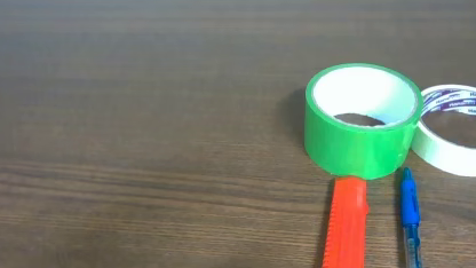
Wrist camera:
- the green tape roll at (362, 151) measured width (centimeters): 8
